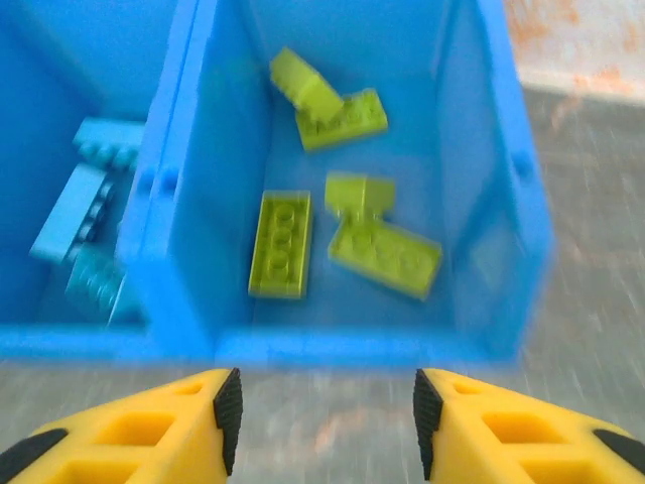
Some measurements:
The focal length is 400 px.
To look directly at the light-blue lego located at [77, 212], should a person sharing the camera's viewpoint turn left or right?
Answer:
left
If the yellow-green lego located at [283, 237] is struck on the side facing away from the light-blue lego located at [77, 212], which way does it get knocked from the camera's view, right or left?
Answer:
left
